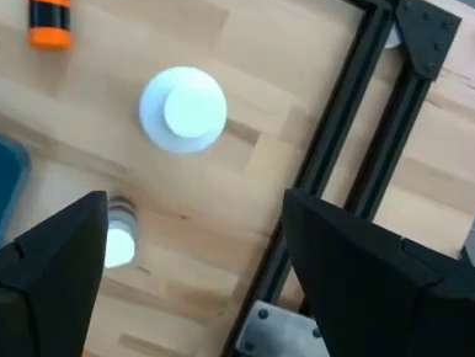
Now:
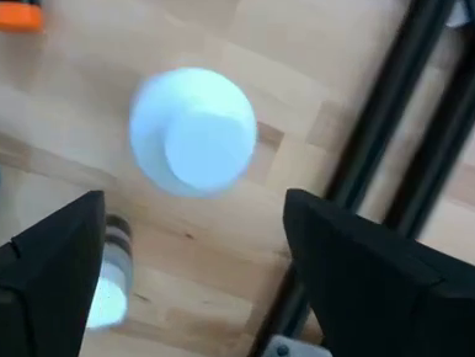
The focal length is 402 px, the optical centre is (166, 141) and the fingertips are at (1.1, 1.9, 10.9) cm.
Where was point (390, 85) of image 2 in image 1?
[342, 93]
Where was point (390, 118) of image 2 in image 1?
[344, 120]
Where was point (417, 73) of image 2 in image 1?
[364, 84]
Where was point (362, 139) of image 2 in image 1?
[322, 137]
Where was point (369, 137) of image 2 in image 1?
[328, 135]
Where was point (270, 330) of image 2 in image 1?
[252, 298]
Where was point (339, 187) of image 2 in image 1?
[305, 176]
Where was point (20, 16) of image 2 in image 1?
[53, 38]
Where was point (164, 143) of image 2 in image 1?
[164, 114]
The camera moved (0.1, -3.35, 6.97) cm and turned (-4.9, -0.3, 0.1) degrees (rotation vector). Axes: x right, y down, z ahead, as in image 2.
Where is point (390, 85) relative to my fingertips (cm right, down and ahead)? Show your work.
In image 1: (342, 93)
Lens distortion: small
Without the rotation = (342, 93) rotated by (4.9, 0.3, -0.1) degrees = (347, 57)
Shift in x = 347 - 390 = -43 px
Pixels from centre = 347 - 166 = 181 px
Depth = (focal length · move right - pixels from centre · move ahead) / shift = (402 · 0.1 - 181 · 6.97) / (-43) = (40.2 - 1261.57) / (-43) = -1221.37 / (-43) = 28.4 cm
Right of the camera ≈ 16.0 cm
Down from the camera ≈ -4.0 cm
Offset = (right, down, depth) - fingertips = (16.0, -4.0, 28.4) - (1.1, 1.9, 10.9) = (14.9, -5.9, 17.5) cm
Between the fingers? no
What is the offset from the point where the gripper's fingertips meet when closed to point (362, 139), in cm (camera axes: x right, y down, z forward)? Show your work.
In image 1: (322, 137)
Lens distortion: small
Without the rotation = (322, 137) rotated by (4.9, 0.3, -0.1) degrees = (325, 102)
Shift in x = 325 - 362 = -37 px
Pixels from centre = 325 - 166 = 159 px
Depth = (focal length · move right - pixels from centre · move ahead) / shift = (402 · 0.1 - 159 · 6.97) / (-37) = (40.2 - 1108.23) / (-37) = -1068.03 / (-37) = 28.9 cm
Right of the camera = (x - centre x) · depth / focal length = (362 - 166) · 28.9 / 402 = 14.1 cm
Down from the camera = (y - centre y) · depth / focal length = (139 - 141) · 28.9 / 402 = -0.1 cm
Offset = (right, down, depth) - fingertips = (14.1, -0.1, 28.9) - (1.1, 1.9, 10.9) = (13.0, -2.0, 18.0) cm
Between the fingers? no
